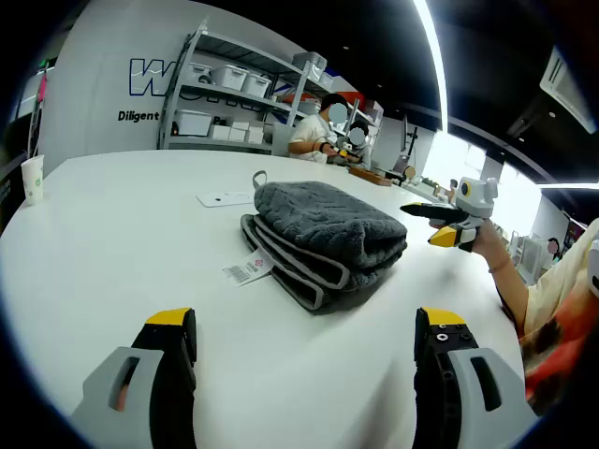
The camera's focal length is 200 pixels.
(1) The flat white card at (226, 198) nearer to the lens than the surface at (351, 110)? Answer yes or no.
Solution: yes
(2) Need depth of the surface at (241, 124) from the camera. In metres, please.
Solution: 2.187
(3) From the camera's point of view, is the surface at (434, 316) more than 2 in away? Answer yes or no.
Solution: yes
